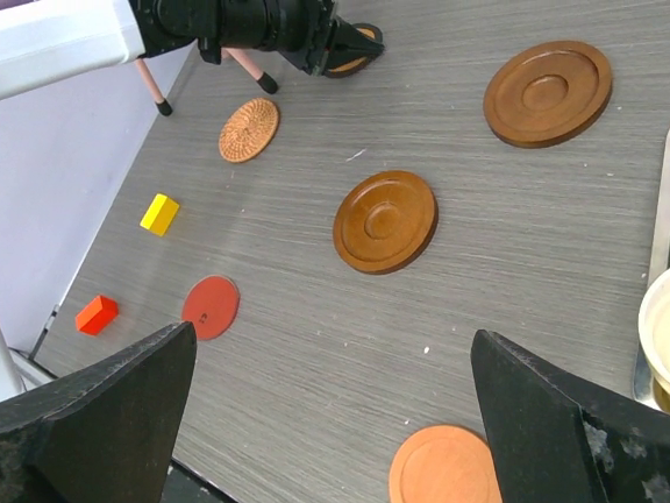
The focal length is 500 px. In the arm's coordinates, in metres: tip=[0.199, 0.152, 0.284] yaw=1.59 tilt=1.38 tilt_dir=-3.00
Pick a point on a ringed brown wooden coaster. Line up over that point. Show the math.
Ringed brown wooden coaster: pixel (547, 98)
Going straight down, the gripper lands at: (530, 452)
Error right in the image ≈ 0.065 m
Error up in the image ≈ 0.300 m
Image right, in the arm's axes = (cos(yaw), sin(yaw)) = (cos(1.59), sin(1.59)) = (-0.019, 1.000)
Image up, in the arm's axes = (-sin(yaw), cos(yaw)) = (-1.000, -0.019)
Move = error right * image right + error up * image up = 0.065 * (-0.019, 1.000) + 0.300 * (-1.000, -0.019) = (-0.301, 0.059) m
Goal = tip + move = (0.199, 0.152) + (-0.301, 0.059) = (-0.102, 0.211) m
Length of the move = sqrt((-0.301)^2 + 0.059^2) = 0.307 m
Lined up before moving (within 0.02 m)? 0.307 >= 0.02, so no
